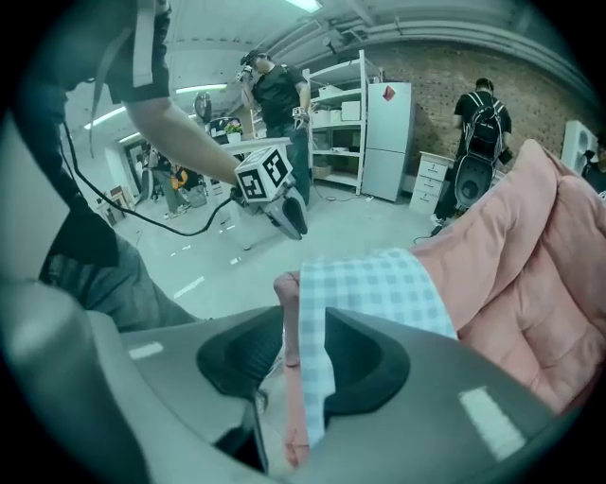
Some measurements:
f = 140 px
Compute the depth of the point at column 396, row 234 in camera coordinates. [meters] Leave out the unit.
1.223
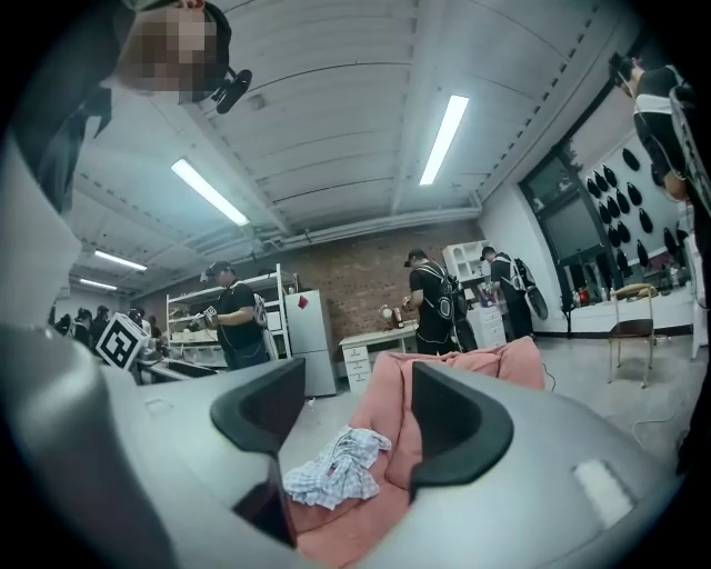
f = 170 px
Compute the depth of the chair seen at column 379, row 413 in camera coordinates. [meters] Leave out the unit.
0.540
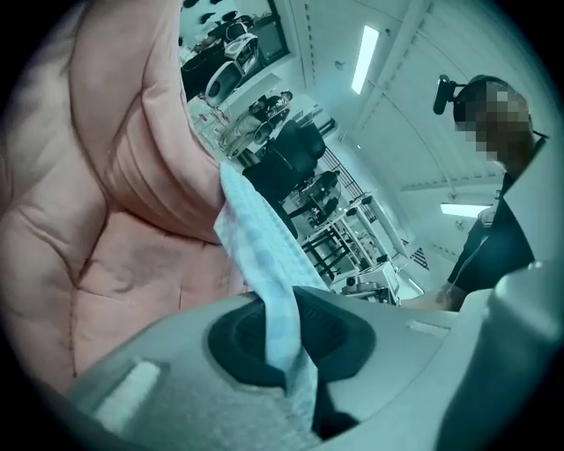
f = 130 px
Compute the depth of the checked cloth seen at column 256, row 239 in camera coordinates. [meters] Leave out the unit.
0.119
